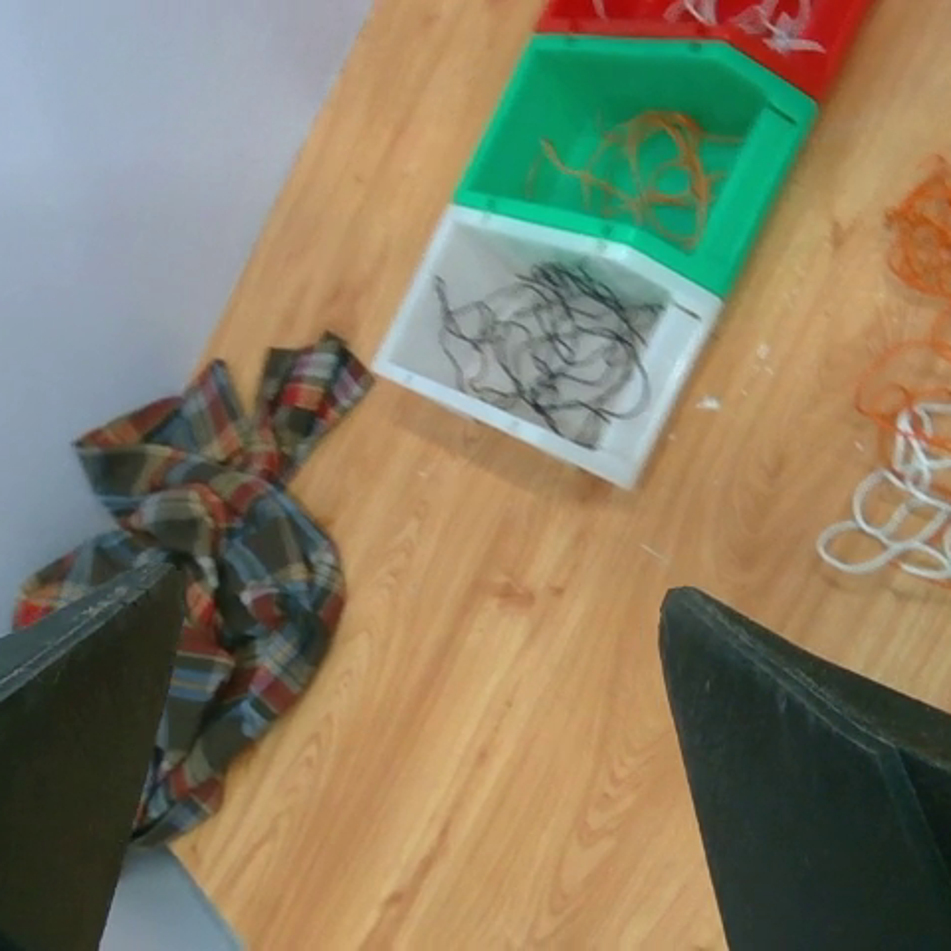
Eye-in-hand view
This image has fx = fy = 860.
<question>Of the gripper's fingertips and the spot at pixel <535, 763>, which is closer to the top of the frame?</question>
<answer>The gripper's fingertips are closer to the top edge than the spot at pixel <535, 763>.</answer>
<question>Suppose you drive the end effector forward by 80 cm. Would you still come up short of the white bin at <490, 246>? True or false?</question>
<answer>False.</answer>
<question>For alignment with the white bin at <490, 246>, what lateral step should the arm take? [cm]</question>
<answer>Maybe 3.8 cm right.</answer>
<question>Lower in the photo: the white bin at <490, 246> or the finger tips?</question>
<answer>The finger tips are lower in the photo.</answer>
